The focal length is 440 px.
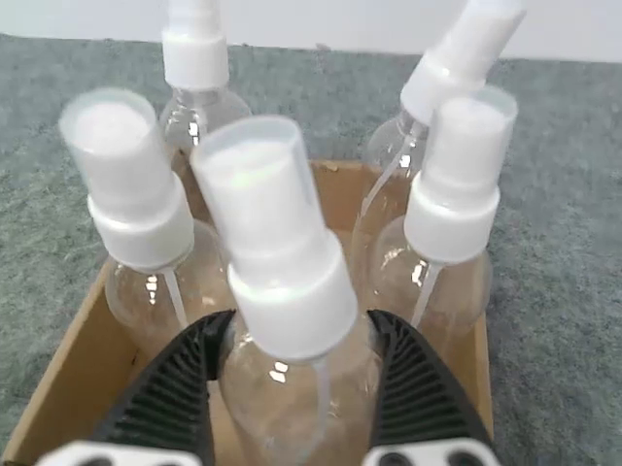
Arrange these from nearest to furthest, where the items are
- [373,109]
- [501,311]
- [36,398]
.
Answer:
[36,398] → [501,311] → [373,109]

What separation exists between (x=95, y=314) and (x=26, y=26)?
1.207 ft

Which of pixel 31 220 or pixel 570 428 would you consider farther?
pixel 31 220

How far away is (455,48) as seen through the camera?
0.13m

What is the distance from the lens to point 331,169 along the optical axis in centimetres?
25.7

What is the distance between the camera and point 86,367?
0.627 ft

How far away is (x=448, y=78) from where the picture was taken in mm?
137

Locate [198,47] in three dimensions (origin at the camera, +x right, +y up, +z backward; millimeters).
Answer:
(-48, 75, -176)

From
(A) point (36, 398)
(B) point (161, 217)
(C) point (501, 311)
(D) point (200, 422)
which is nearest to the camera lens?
(D) point (200, 422)

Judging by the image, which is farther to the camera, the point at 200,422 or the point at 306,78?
the point at 306,78

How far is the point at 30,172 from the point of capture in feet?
1.03

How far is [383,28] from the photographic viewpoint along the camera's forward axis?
0.41 metres

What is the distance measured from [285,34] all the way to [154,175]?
0.36 metres

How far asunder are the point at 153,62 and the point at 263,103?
113 mm

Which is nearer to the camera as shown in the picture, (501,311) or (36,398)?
(36,398)

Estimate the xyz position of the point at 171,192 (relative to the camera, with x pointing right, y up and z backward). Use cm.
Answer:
(-4.0, 1.1, -11.8)

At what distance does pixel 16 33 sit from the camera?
42.1 cm

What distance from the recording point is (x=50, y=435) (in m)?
0.17

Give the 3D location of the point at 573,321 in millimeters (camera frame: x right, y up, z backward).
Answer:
(132, -46, -229)

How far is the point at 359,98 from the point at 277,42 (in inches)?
4.35

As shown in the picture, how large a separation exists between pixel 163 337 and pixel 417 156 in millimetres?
114

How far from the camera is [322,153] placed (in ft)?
1.12

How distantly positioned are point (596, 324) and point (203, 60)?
0.23m
